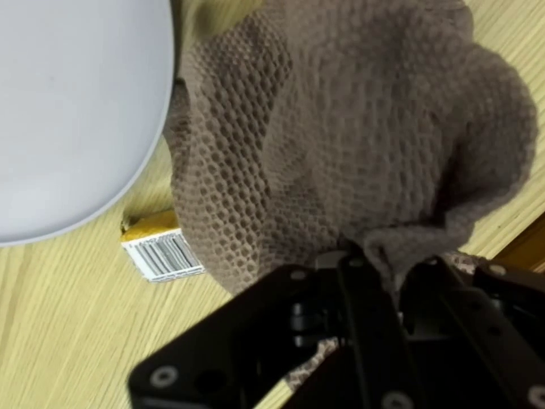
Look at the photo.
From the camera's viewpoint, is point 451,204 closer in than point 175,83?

yes

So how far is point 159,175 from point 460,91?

17.0 centimetres

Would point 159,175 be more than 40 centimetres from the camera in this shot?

no

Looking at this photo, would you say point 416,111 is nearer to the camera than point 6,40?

yes

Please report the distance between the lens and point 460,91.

12.1 centimetres

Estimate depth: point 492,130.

12.0 centimetres

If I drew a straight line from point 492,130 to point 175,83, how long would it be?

14.2 centimetres

